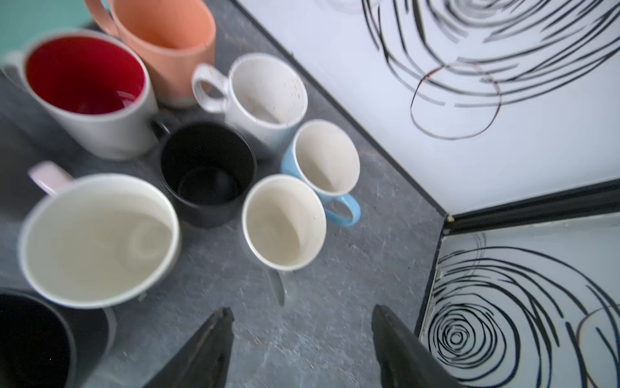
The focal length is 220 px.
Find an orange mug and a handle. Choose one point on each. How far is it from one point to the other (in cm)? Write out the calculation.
Orange mug: pixel (166, 30), depth ≈ 25.8 cm
Handle: pixel (207, 74), depth ≈ 22.5 cm
Offset in the image plane ≈ 9.2 cm
Depth offset = 25.8 - 22.5 = 3.3 cm
Distance = sqrt(offset in the image plane^2 + depth offset^2) = sqrt(9.2^2 + 3.3^2) = 9.8 cm
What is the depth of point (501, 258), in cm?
36.5
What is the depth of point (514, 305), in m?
0.31
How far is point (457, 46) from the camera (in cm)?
29.4
